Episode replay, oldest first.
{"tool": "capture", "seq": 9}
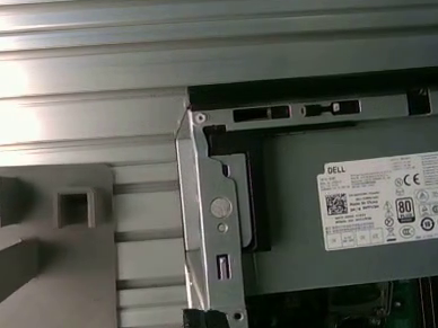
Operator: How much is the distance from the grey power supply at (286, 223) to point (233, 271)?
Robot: around 3.7 cm
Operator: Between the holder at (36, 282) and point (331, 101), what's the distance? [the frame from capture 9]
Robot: around 27.4 cm
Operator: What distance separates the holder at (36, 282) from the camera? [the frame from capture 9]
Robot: around 35.2 cm
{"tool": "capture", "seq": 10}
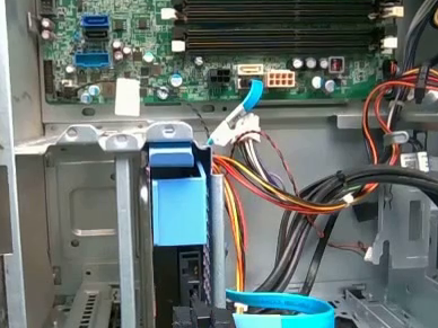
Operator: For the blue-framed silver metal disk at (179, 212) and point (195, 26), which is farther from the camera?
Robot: point (195, 26)
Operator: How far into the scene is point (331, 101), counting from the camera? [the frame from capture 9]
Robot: around 21.8 cm
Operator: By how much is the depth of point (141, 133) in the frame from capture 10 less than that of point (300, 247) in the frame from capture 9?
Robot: 5.0 cm
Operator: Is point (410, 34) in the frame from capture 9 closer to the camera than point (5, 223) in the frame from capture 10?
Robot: no
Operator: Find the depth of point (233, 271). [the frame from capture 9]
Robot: around 20.4 cm
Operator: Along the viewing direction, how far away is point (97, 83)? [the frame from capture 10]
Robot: around 30.2 cm
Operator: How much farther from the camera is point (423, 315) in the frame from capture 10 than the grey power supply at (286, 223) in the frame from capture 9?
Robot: 9.7 cm
